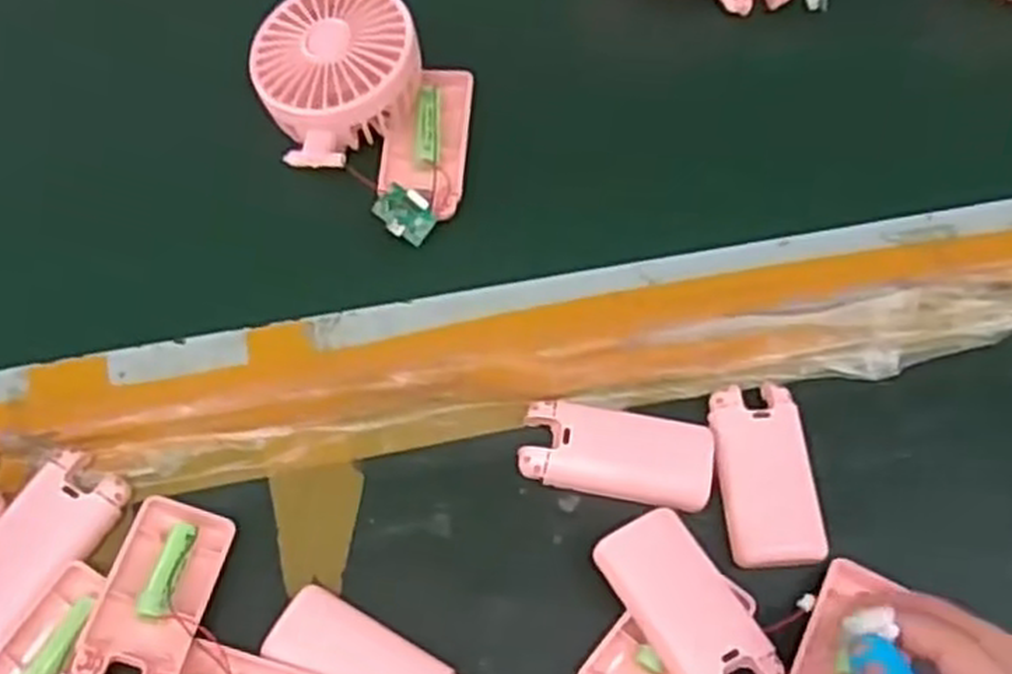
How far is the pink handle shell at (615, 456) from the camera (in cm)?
47.1
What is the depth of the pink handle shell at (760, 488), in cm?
46.6
